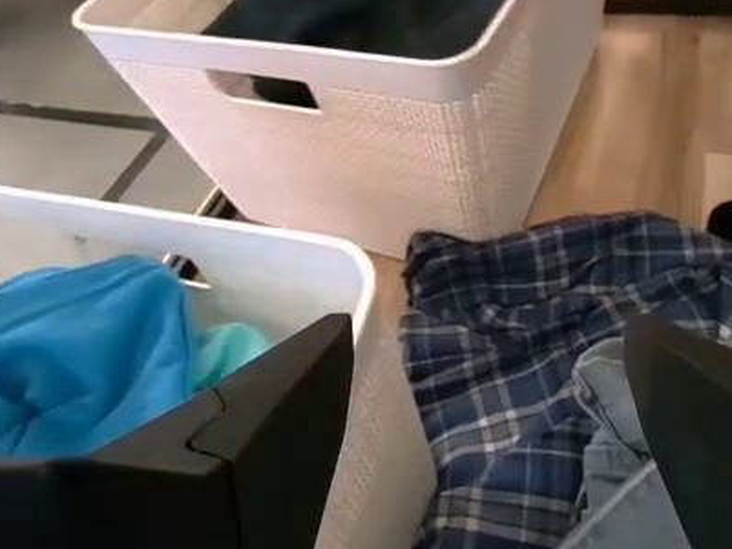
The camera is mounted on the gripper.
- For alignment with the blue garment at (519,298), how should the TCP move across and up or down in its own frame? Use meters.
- Go 0.042 m to the right and 0.127 m down.
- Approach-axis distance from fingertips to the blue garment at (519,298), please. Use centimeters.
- About 28.5 cm, forward only.
